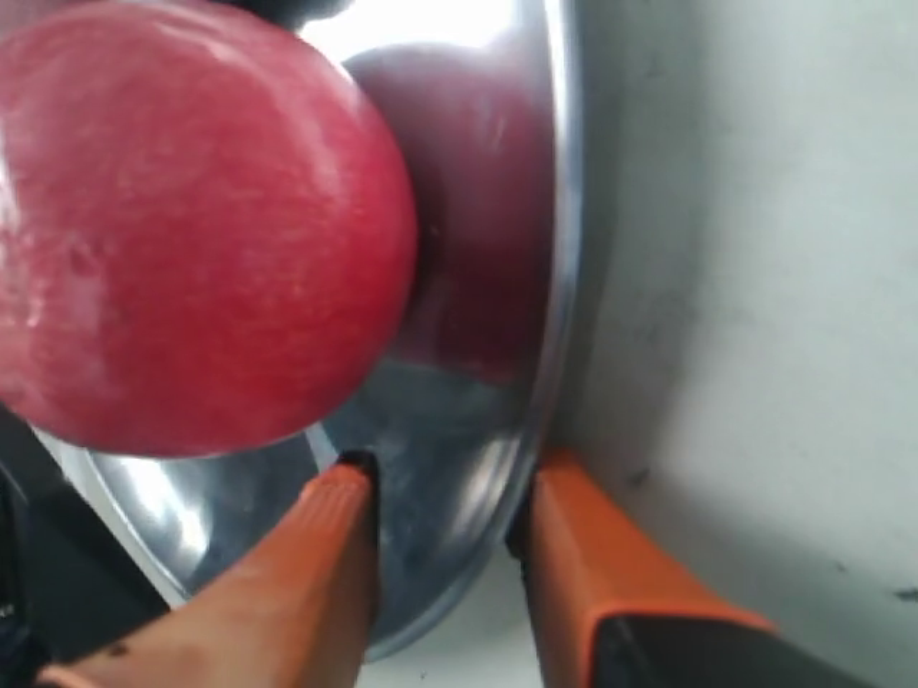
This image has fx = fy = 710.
Looking at this photo, what's the depth of the apple near <188, 215>? (in cm) Use a full sentence. -> The camera's distance to the apple near <188, 215> comes out to 9.8 centimetres.
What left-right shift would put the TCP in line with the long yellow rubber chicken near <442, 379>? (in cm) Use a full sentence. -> This image doesn't seem to have a long yellow rubber chicken in it.
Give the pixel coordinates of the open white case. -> The camera can't see the open white case from here.
